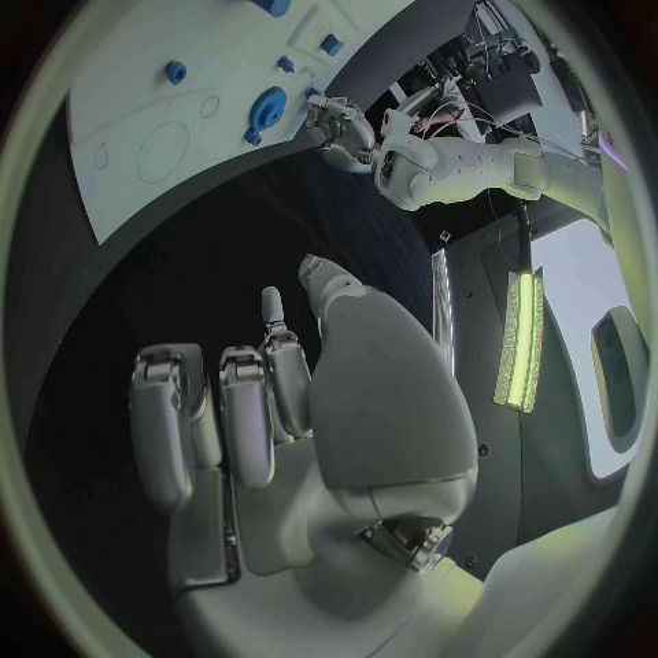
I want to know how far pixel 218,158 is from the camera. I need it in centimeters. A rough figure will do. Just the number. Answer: 21
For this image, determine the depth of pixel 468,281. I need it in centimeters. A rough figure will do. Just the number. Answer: 177
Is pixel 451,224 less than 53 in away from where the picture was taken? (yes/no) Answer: No
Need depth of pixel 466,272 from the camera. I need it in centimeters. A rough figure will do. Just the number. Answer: 185
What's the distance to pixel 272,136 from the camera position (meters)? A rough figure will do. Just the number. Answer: 0.27
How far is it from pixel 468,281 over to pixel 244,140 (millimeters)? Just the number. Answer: 2405
